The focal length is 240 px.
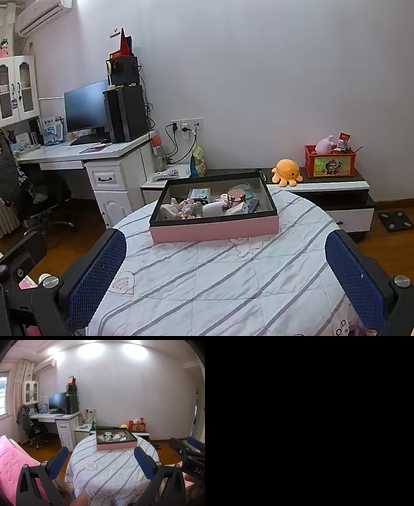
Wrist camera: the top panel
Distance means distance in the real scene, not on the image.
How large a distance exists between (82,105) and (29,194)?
2.802 ft

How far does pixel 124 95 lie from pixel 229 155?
0.857 m

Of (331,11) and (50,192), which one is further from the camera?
(50,192)

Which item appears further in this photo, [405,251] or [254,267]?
[405,251]

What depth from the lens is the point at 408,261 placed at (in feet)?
3.261

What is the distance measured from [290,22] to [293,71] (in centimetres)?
36.0

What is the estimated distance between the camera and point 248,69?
151.5 cm

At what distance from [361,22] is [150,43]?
1.567 m

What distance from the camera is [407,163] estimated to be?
1403 millimetres

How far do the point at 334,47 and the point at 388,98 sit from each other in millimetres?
552

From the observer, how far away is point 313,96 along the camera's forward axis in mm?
1466

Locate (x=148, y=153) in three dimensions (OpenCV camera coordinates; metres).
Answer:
(-0.425, -0.100, 1.699)

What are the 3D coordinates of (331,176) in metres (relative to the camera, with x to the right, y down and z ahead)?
(0.803, 0.055, 1.402)

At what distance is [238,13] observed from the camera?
1392mm

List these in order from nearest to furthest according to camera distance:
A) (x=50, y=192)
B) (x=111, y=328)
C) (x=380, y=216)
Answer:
(x=111, y=328) → (x=380, y=216) → (x=50, y=192)

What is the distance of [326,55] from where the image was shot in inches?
52.94

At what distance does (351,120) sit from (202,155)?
111.3 centimetres

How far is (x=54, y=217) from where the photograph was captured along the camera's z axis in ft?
6.257

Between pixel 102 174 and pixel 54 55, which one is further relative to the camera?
pixel 54 55

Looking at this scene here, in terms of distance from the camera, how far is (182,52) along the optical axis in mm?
1576

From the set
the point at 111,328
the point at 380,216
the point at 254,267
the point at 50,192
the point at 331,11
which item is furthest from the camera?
the point at 50,192

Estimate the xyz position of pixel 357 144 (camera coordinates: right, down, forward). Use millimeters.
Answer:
(1092, -167, 1486)

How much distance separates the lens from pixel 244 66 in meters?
1.513
